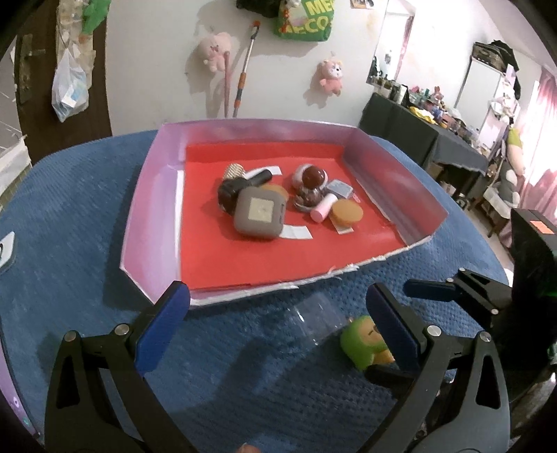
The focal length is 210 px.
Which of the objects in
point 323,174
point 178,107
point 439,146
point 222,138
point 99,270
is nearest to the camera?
point 99,270

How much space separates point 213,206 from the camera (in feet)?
0.786

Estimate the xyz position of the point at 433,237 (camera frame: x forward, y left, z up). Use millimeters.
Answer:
(270, -246, -23)

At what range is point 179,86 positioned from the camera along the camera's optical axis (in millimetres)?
1006

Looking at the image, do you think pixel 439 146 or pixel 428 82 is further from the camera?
pixel 428 82

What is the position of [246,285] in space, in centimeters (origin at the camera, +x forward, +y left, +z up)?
(17.4, 2.5, -5.2)

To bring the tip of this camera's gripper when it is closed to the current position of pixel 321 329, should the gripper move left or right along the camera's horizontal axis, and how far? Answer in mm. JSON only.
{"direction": "right", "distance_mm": 38}

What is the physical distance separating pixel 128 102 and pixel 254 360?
1479 millimetres

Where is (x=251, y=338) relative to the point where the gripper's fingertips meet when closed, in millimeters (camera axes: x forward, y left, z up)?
(18, 19, -55)

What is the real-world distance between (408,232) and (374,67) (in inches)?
61.69

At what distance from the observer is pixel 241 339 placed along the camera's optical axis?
14.7 centimetres

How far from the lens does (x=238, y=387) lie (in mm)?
119

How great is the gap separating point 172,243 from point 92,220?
0.125 m

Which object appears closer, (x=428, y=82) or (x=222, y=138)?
(x=222, y=138)

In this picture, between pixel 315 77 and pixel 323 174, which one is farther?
pixel 315 77

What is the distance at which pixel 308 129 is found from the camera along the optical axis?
1.025 ft

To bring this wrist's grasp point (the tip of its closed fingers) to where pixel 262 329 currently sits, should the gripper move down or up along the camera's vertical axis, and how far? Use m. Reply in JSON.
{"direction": "down", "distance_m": 0.050}

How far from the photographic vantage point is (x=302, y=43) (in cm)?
97.5

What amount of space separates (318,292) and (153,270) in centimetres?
14.4

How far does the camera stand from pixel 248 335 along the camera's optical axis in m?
0.150

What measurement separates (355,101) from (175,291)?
67.41 inches

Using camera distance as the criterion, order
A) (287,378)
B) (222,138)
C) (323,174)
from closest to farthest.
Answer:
1. (287,378)
2. (323,174)
3. (222,138)

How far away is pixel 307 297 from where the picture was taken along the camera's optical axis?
0.594 ft

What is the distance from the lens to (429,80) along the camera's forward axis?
127.7 centimetres

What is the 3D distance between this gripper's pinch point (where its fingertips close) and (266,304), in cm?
5.3

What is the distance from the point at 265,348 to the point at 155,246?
12.9 centimetres

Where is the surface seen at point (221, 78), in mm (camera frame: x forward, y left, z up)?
(1050, 329, 862)
